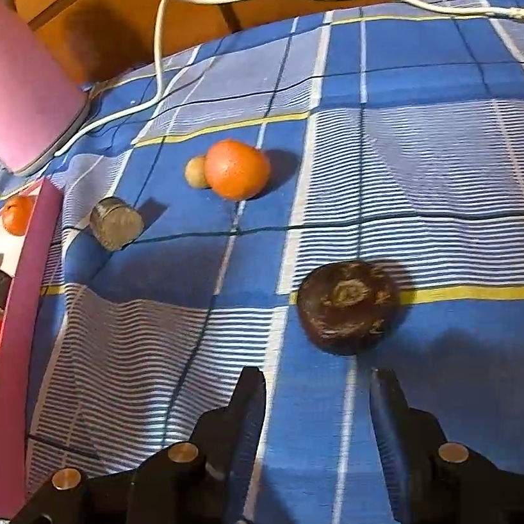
1. How wide do my fingers need to spread to hold the dark round fruit?
46 mm
2. As seen in the photo, which lies farther from the camera: the checked cloth or the dark round fruit?
the checked cloth
